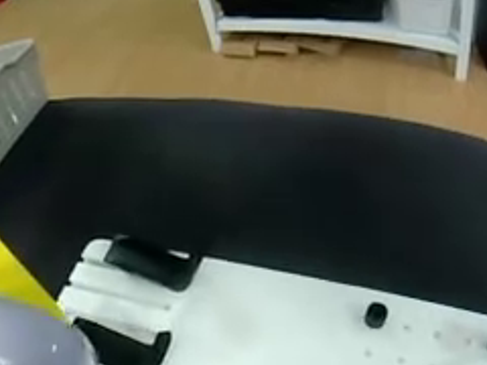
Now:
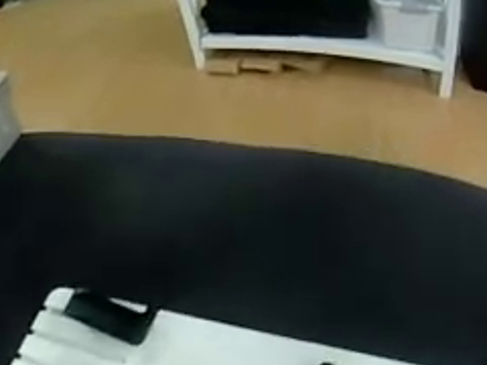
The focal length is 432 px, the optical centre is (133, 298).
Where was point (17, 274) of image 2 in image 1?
[50, 232]
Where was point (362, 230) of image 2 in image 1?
[398, 182]
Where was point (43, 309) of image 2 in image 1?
[81, 260]
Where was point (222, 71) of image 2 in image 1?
[238, 54]
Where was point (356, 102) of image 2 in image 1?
[372, 84]
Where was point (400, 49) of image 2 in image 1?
[416, 32]
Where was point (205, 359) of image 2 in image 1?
[253, 304]
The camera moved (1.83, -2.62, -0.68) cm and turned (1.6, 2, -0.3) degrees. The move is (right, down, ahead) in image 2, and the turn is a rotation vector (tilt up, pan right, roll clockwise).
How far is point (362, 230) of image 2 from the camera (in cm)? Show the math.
Same point in image 1: (398, 182)
Lens distortion: too large to triangulate
Depth by eye: about 27.2 cm
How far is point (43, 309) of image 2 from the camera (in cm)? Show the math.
Same point in image 1: (81, 260)
Lens distortion: small
Corrected for the turn = (81, 260) rotated by (-1.6, -2, 0.3) degrees = (66, 272)
Shift in y = 272 - 309 = -37 px
Pixels from centre = 272 - 298 = -26 px
Depth = (focal length * move down - pixels from centre * move ahead) / shift = (432 * (-2.62) - (-26) * (-0.68)) / (-37) = (-1131.84 - 17.68) / (-37) = -1149.52 / (-37) = 31.1 cm
